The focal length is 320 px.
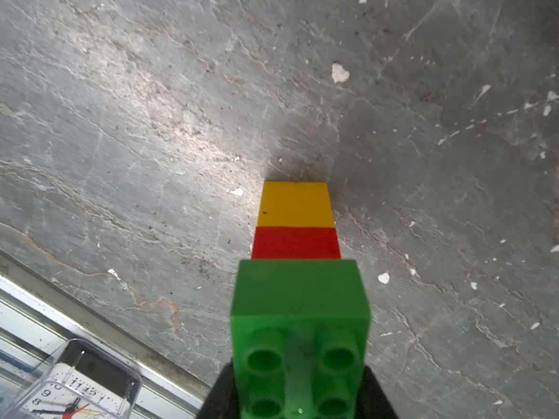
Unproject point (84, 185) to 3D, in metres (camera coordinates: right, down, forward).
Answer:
(-0.097, -0.012, 0.168)

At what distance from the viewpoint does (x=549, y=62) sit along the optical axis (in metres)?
0.128

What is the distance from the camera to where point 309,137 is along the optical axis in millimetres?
150

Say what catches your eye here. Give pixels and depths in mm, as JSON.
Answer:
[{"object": "green brick", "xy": [299, 300], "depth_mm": 77}]

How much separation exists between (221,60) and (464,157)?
121mm

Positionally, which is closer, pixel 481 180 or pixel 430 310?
pixel 481 180

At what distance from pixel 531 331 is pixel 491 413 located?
0.285ft

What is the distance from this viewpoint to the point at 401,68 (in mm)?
132

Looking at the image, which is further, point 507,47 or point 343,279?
point 507,47

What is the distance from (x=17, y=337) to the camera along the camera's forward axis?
8.89 inches

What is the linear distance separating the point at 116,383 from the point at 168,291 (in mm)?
80

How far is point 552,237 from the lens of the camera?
6.68 inches

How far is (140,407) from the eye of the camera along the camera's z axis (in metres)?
0.261

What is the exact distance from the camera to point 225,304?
20.3 centimetres

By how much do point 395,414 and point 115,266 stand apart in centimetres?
17.1

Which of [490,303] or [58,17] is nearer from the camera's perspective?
[58,17]

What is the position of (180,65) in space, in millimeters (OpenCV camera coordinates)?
(-41, -57, 137)

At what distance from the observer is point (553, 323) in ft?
0.659
